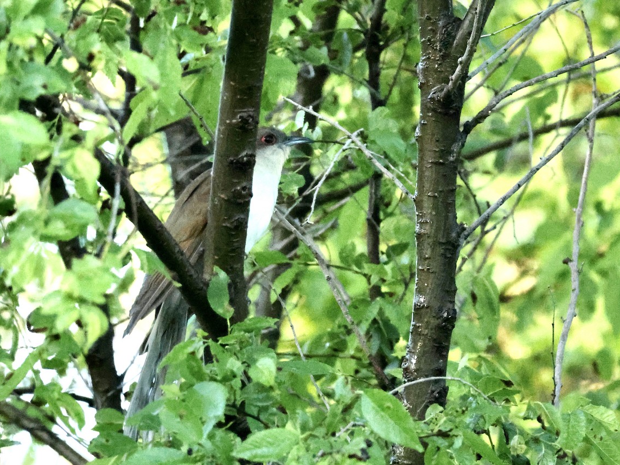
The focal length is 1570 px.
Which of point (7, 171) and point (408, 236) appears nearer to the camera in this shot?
point (7, 171)

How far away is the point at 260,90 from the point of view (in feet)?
16.1

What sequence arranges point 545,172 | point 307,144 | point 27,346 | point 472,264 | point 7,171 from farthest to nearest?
point 545,172
point 307,144
point 472,264
point 27,346
point 7,171

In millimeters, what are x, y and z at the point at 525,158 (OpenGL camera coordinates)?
(1673, 572, -12133)

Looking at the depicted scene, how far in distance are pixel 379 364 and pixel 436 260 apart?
303 centimetres

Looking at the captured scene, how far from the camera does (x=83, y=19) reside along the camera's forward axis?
4.80 metres

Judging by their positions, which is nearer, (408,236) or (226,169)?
(226,169)

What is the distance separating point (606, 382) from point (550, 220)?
1217 millimetres

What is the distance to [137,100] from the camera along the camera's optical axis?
4914mm

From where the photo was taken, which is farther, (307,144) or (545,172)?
(545,172)

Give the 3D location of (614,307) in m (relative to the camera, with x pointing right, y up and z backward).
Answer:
(1.73, -0.43, -8.89)

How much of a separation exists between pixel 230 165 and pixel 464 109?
676 cm

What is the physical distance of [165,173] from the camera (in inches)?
415

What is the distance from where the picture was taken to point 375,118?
6.61 m

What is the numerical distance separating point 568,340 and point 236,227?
273 inches

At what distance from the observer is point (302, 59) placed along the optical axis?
7.19m

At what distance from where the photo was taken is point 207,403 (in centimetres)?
341

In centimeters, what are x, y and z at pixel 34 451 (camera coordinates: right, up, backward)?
(-91, -72, -517)

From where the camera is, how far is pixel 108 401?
22.9ft

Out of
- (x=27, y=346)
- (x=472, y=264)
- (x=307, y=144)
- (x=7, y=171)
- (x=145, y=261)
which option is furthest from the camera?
(x=307, y=144)

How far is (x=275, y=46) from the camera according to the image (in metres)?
6.74

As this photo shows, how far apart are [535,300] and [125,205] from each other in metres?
6.92

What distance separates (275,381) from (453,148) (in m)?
1.00
